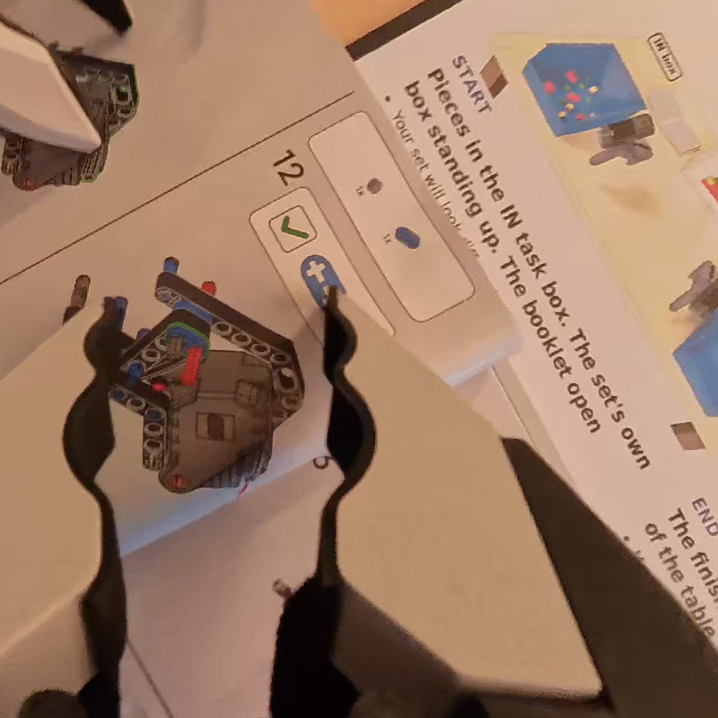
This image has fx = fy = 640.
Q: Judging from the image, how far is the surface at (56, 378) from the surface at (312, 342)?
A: 62 mm
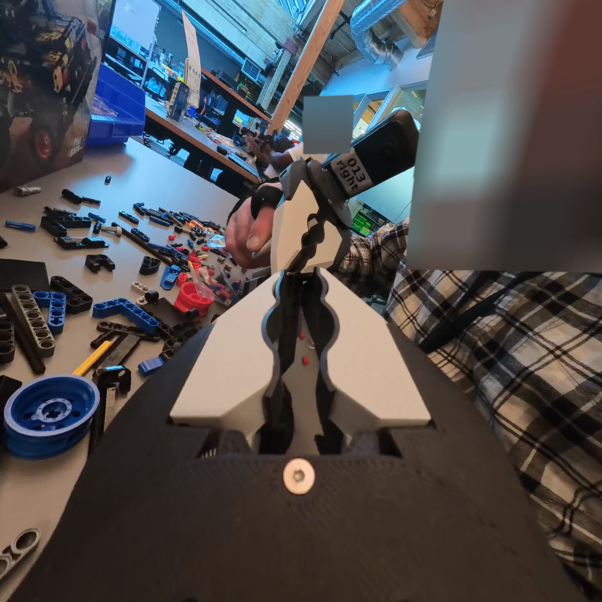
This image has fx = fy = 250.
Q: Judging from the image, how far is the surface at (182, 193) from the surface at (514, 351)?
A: 532 mm
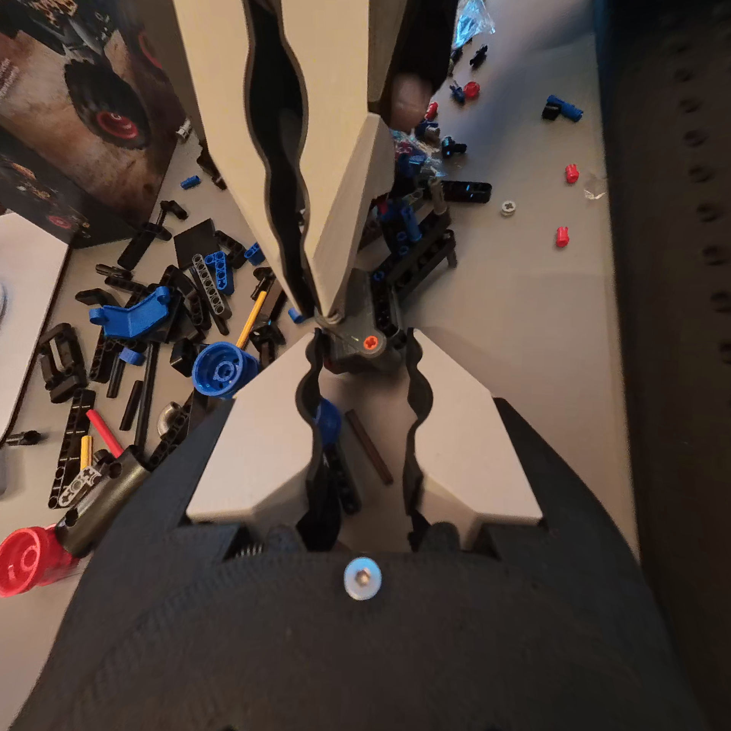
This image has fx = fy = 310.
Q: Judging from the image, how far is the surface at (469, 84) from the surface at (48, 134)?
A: 263 mm
